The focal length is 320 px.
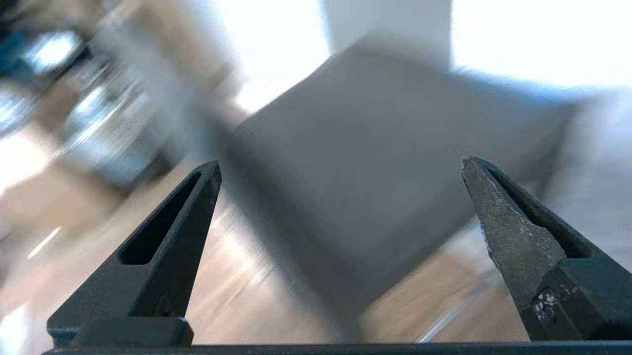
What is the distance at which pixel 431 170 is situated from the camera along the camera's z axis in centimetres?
36.5

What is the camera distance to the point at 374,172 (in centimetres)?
38.7

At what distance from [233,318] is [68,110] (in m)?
1.119

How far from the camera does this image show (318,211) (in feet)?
1.241

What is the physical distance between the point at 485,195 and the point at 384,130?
13.73 inches

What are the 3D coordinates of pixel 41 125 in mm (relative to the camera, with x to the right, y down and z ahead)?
(-1052, -190, 1206)

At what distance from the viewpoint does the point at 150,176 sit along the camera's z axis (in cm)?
142.9

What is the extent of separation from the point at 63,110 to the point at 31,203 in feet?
1.319

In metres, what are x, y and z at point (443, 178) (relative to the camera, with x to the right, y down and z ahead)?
(0.139, 0.003, 0.353)

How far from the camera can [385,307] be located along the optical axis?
32.19 inches

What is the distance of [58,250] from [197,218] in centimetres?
164.2

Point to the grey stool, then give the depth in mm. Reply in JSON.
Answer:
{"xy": [375, 187], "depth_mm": 373}

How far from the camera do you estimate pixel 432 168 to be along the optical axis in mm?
367

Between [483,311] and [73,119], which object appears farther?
[73,119]

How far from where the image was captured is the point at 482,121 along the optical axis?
407 mm

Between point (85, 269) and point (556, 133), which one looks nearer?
point (556, 133)

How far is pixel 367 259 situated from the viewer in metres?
0.312

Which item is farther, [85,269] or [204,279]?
[85,269]
